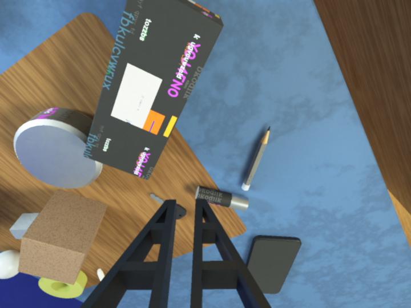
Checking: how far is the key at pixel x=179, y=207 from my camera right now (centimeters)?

33.2 centimeters

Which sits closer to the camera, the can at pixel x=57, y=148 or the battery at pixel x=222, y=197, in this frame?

the can

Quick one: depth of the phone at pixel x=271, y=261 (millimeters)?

388 millimeters

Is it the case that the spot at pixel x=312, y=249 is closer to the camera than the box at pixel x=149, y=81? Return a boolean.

false

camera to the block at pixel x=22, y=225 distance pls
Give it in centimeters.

32.8 centimeters

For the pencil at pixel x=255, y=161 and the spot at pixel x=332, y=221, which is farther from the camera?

the spot at pixel x=332, y=221

